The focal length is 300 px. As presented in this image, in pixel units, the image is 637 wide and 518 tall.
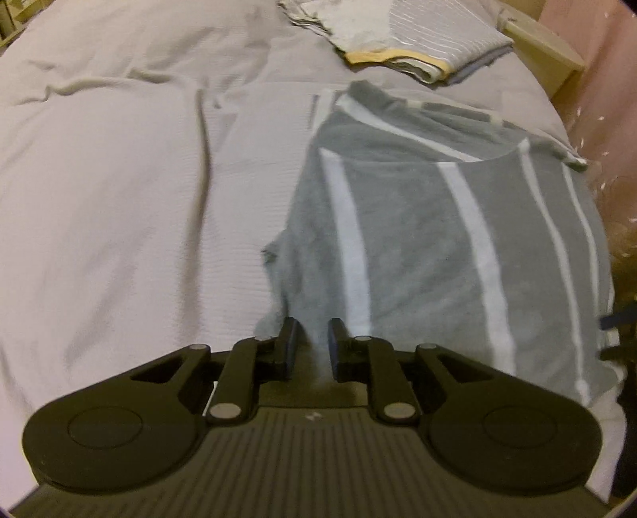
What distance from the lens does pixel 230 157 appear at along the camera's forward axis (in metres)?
0.186

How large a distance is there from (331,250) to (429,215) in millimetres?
57

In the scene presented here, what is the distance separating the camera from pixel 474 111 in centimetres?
18.4

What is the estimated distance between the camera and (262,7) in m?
0.280

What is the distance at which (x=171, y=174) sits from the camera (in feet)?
0.597

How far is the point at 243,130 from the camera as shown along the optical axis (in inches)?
7.75

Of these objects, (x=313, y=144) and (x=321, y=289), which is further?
(x=313, y=144)

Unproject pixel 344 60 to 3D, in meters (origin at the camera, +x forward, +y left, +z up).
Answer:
(0.238, -0.030, 0.186)

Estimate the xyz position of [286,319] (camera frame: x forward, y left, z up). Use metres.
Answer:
(0.130, 0.012, -0.028)

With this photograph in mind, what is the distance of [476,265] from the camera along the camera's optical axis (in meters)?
0.139

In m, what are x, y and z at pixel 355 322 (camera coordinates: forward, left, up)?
(0.132, -0.019, -0.030)

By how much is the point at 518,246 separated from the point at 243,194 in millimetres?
165

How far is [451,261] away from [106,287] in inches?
7.71

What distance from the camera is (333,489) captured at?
3.8cm

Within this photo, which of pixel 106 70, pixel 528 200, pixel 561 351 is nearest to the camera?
pixel 561 351

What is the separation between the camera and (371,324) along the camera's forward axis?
0.432 ft

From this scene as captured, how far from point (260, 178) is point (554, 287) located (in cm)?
18.7

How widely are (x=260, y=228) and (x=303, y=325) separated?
5.7 cm

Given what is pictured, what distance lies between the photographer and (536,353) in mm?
118

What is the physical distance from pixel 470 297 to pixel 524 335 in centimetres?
3.9

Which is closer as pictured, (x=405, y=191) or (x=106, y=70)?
(x=405, y=191)

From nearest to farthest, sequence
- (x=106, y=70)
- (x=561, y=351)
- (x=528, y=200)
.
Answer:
1. (x=561, y=351)
2. (x=528, y=200)
3. (x=106, y=70)

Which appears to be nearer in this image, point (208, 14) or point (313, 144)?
point (313, 144)
